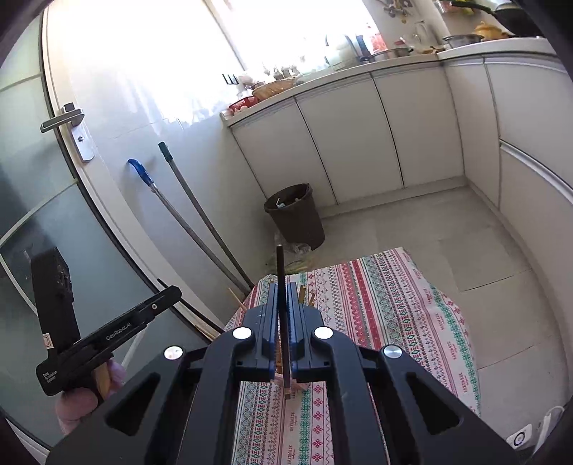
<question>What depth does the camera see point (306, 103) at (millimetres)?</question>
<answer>942 millimetres, roughly.</answer>
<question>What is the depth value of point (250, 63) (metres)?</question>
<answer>Maybe 1.354 metres.</answer>
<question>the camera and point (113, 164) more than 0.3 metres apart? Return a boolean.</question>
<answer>true</answer>
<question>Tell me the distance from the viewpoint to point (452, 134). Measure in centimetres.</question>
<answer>Its depth is about 80.0 centimetres.</answer>
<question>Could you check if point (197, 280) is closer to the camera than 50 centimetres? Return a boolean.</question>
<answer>false</answer>
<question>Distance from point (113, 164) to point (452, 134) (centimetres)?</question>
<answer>Approximately 145.7 centimetres.</answer>
